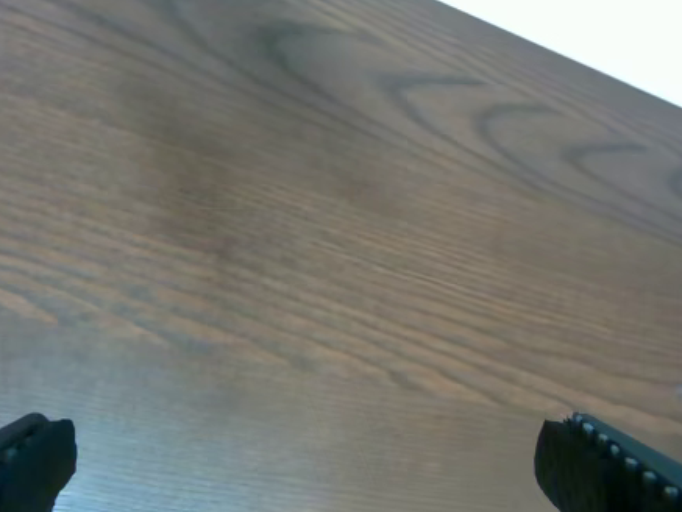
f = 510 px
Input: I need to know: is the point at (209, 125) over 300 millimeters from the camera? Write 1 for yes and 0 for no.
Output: 1
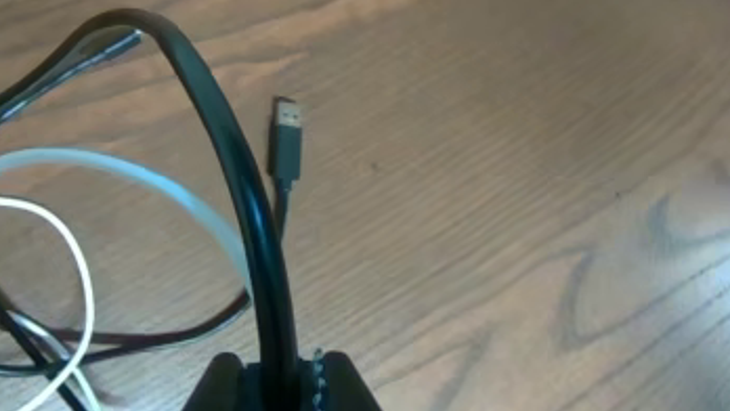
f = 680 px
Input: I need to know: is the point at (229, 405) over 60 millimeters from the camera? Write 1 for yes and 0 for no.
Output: 1
